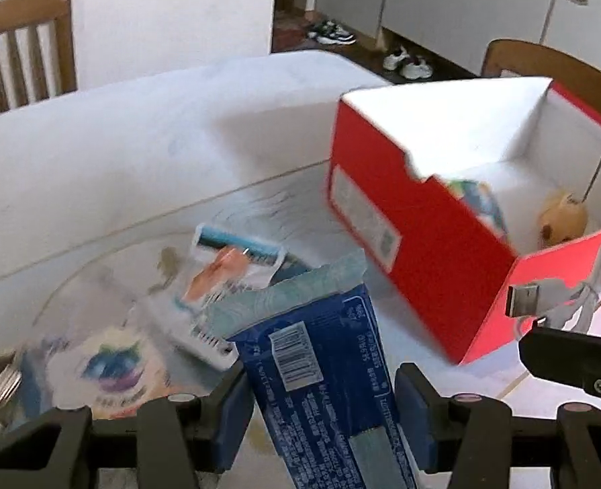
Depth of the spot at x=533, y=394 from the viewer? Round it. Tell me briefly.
The scene depth at the spot at x=533, y=394 is 13 in.
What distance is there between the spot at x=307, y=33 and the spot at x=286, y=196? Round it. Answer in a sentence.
Measured point to point, the spot at x=307, y=33 and the spot at x=286, y=196 are 109 in apart.
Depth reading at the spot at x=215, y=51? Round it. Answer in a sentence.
From the lens, the spot at x=215, y=51 is about 55 in away.
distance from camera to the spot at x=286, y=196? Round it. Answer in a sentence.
The picture puts the spot at x=286, y=196 at a depth of 19 in.
